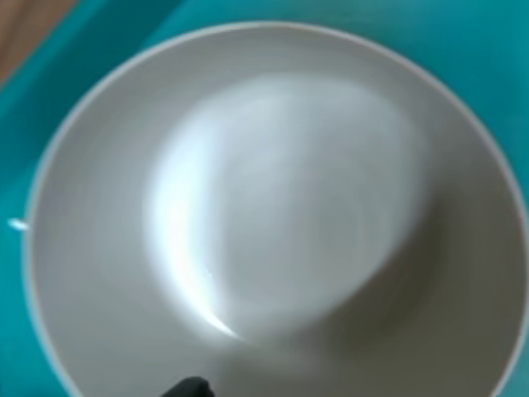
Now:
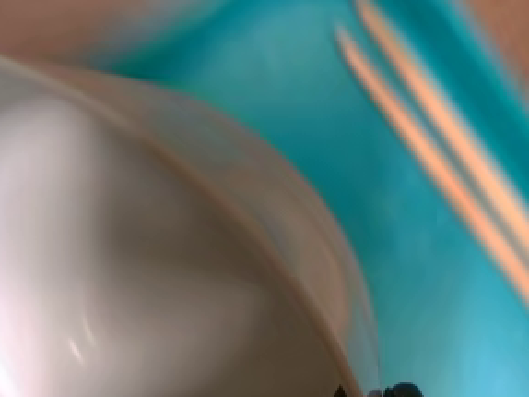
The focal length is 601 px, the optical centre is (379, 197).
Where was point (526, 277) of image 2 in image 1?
out of view
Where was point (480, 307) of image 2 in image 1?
out of view
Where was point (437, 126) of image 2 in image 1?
out of view
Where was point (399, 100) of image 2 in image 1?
out of view
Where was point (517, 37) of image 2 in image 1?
out of view
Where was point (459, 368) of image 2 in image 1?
out of view
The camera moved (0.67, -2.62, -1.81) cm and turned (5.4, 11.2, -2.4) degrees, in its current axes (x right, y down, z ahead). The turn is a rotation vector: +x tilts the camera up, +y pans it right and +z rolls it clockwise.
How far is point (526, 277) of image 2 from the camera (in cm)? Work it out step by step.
Same point in image 1: out of view, so can't triangulate
Estimated depth ≈ 21.3 cm
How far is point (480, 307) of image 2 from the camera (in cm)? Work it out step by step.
Same point in image 1: out of view, so can't triangulate
Estimated depth ≈ 21.4 cm
